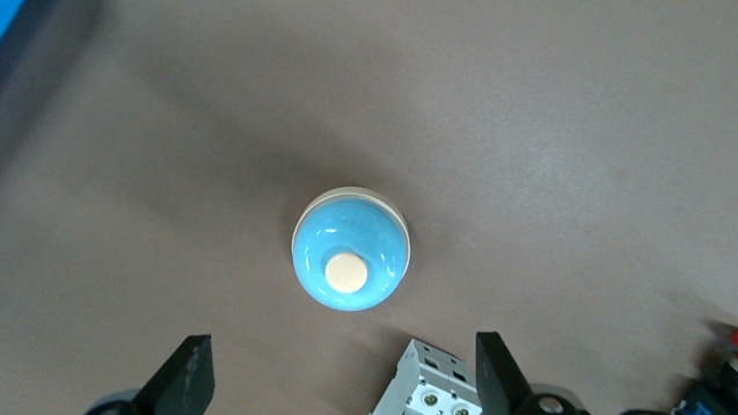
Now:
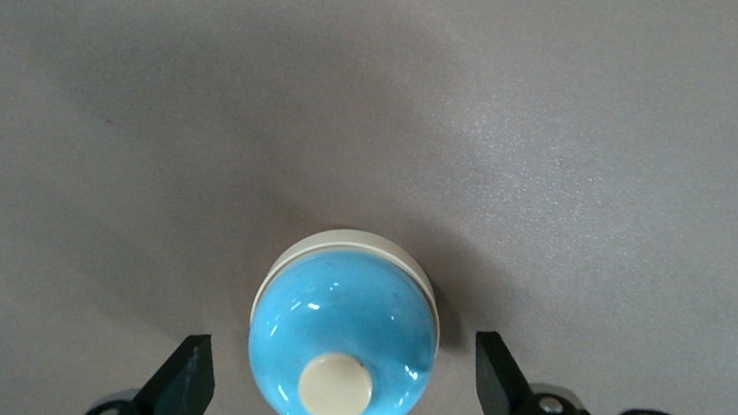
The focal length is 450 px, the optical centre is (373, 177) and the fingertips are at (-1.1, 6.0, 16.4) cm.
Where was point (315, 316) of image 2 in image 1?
[332, 235]
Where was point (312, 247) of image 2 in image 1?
[328, 197]
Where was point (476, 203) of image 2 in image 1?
[429, 165]
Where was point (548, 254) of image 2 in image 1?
[478, 195]
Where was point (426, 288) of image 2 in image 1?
[401, 220]
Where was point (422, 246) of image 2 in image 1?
[396, 193]
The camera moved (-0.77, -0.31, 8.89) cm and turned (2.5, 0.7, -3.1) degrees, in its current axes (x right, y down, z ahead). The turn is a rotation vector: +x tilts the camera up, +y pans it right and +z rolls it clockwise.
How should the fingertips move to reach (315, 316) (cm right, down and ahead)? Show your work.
In image 1: (332, 235)
Lens distortion: small
With the camera's turn undone = (332, 235) rotated by (-2.5, -0.7, 3.1) degrees = (323, 253)
Parallax in y = 253 - 316 = -63 px
Pixels from centre = 253 - 177 = 76 px
Depth = (focal length * move down - pixels from centre * move ahead) / parallax = (450 * (-0.31) - 76 * 8.89) / (-63) = (-139.5 - 675.64) / (-63) = -815.14 / (-63) = 12.9 cm
Right of the camera = (x - centre x) * depth / focal length = (315 - 373) * 12.9 / 450 = -1.7 cm
Down from the camera = (y - centre y) * depth / focal length = (316 - 177) * 12.9 / 450 = 4.0 cm
Offset = (right, down, depth) - fingertips = (-1.7, 4.0, 12.9) - (-1.1, 6.0, 16.4) = (-0.6, -2.0, -3.5) cm
Between the fingers? no
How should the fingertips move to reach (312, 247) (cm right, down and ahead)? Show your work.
In image 1: (328, 197)
Lens distortion: small
With the camera's turn undone = (328, 197) rotated by (-2.5, -0.7, 3.1) degrees = (321, 214)
Parallax in y = 214 - 247 = -33 px
Pixels from centre = 214 - 177 = 37 px
Depth = (focal length * move down - pixels from centre * move ahead) / parallax = (450 * (-0.31) - 37 * 8.89) / (-33) = (-139.5 - 328.93) / (-33) = -468.43 / (-33) = 14.2 cm
Right of the camera = (x - centre x) * depth / focal length = (312 - 373) * 14.2 / 450 = -1.9 cm
Down from the camera = (y - centre y) * depth / focal length = (247 - 177) * 14.2 / 450 = 2.2 cm
Offset = (right, down, depth) - fingertips = (-1.9, 2.2, 14.2) - (-1.1, 6.0, 16.4) = (-0.8, -3.8, -2.2) cm
Between the fingers? no
